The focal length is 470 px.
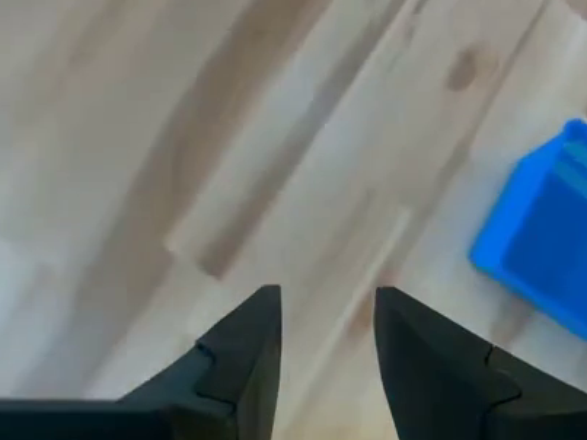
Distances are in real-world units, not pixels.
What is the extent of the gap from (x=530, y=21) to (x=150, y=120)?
0.303 m

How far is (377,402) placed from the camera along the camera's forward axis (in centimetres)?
33.9

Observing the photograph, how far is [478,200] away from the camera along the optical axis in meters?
0.359

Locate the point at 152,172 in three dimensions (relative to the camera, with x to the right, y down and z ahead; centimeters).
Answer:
(-9.3, -3.1, 31.0)

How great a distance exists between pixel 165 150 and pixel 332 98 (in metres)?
0.122

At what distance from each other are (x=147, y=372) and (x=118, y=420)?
0.297 m

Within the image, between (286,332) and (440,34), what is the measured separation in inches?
9.81

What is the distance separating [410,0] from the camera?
352 mm

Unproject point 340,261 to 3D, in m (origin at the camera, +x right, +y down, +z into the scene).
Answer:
(0.033, 0.030, 0.335)

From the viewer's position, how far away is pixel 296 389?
0.326 m

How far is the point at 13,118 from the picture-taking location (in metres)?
0.293

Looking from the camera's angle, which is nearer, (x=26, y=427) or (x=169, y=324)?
(x=26, y=427)

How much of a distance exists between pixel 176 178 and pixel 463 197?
211 millimetres

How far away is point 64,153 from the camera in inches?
11.78

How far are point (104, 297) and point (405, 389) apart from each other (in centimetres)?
26.0

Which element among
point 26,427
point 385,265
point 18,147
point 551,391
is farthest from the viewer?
point 385,265

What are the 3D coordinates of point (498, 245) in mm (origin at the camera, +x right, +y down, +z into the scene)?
(135, 17, 310)

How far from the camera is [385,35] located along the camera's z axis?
0.347 m

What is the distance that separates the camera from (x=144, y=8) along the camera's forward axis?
1.023 ft

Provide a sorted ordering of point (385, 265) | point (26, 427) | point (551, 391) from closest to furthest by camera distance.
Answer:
point (26, 427), point (551, 391), point (385, 265)

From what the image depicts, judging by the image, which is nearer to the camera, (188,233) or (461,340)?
(461,340)

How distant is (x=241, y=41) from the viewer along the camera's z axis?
0.325m
